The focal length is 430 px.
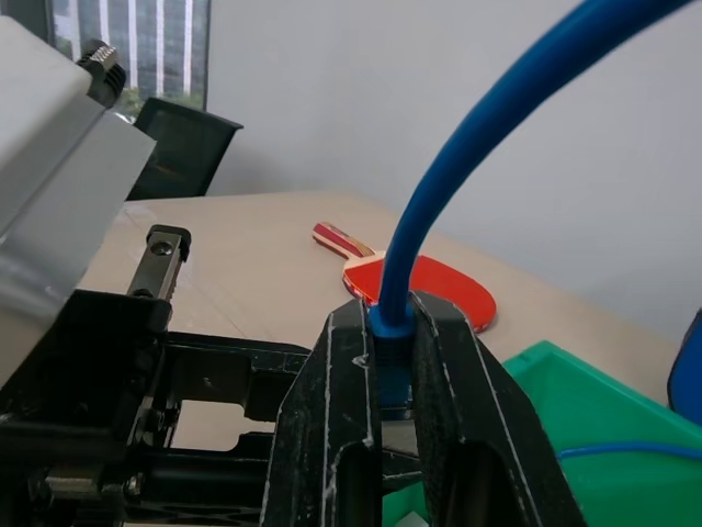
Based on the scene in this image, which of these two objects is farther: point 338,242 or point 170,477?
point 338,242

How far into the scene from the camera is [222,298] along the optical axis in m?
0.410

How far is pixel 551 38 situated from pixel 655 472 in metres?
0.272

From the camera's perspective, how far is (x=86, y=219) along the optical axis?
7.6 centimetres

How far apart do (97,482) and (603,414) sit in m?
0.265

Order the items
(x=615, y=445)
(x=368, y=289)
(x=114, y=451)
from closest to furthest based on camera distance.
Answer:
(x=114, y=451) < (x=615, y=445) < (x=368, y=289)

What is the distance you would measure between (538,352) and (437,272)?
26.8 cm

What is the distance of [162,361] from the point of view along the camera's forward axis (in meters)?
0.120

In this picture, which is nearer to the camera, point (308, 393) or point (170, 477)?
point (308, 393)

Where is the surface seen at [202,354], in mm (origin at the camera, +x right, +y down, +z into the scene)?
(-41, 26, 125)

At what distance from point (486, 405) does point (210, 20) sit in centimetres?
125.5

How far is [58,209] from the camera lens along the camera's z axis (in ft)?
0.228

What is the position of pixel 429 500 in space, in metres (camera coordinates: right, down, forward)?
(0.013, 0.037, 0.067)

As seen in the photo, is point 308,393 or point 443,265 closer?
point 308,393

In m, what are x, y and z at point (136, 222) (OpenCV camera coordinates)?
(-0.266, -0.052, 0.551)

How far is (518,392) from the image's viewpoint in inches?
2.58

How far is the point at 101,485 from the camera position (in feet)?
0.303

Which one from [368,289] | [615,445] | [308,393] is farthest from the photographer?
[368,289]

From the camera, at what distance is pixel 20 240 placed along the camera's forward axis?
0.065 meters

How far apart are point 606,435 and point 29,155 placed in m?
0.300

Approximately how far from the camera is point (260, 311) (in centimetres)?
39.9

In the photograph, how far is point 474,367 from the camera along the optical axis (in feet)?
0.224

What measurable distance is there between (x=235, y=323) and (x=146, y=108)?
2.513 feet
